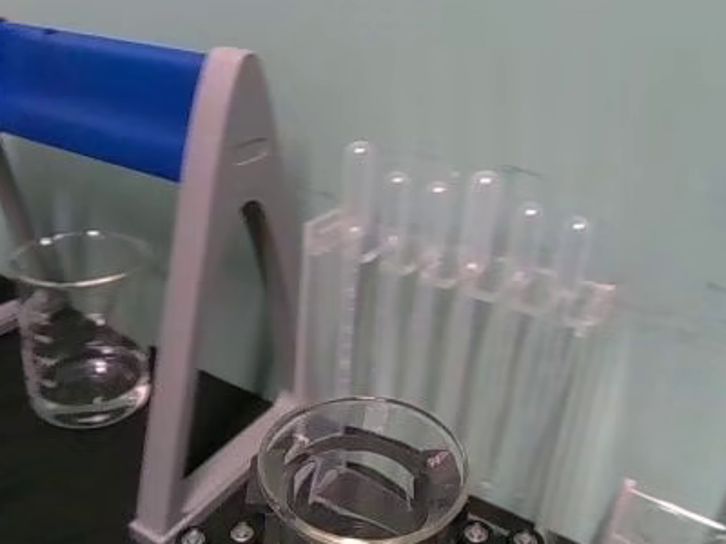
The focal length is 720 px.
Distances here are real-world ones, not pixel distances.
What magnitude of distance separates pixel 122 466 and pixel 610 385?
307mm

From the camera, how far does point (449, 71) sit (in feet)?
1.270

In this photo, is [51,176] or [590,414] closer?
[590,414]

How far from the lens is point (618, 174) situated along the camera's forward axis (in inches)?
14.17

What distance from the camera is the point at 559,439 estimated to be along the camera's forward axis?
429 mm

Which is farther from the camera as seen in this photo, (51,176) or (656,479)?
(51,176)

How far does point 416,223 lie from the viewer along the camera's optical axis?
0.377 m

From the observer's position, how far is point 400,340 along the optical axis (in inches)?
18.14

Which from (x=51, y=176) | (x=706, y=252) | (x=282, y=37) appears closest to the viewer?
(x=706, y=252)

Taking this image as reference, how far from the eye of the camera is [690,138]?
33.7 centimetres

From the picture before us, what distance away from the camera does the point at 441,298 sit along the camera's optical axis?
1.434 ft

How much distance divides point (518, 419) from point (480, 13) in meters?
0.235

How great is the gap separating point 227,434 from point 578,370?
246mm

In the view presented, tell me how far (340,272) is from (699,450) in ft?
0.695

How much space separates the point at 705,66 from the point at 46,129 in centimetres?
35.6

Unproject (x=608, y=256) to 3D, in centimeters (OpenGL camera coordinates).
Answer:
(12.6, 0.8, -37.6)

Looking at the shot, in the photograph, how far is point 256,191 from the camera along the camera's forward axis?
15.26 inches

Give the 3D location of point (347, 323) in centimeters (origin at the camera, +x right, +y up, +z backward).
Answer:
(-0.9, -3.0, -41.4)

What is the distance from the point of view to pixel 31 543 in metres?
0.398

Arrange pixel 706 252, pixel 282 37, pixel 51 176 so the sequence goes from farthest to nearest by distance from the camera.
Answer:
pixel 51 176
pixel 282 37
pixel 706 252

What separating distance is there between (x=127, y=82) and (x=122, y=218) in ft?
0.705

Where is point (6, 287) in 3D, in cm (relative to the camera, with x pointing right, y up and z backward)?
(-34.6, -1.5, -67.2)
